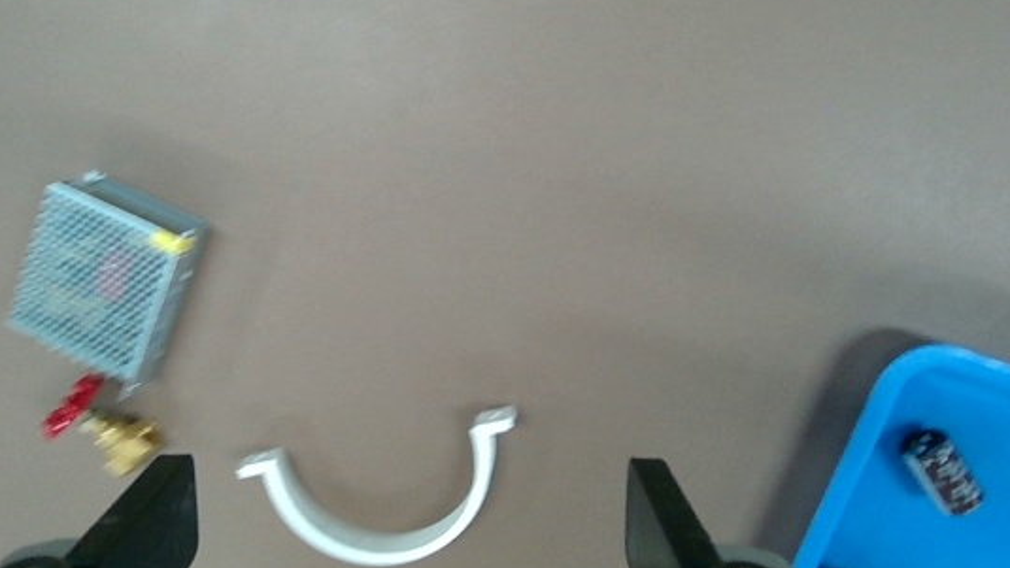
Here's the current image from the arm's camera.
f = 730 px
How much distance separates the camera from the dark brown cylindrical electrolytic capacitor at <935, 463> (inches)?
17.7 inches
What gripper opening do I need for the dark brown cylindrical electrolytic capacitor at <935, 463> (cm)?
2.8 centimeters
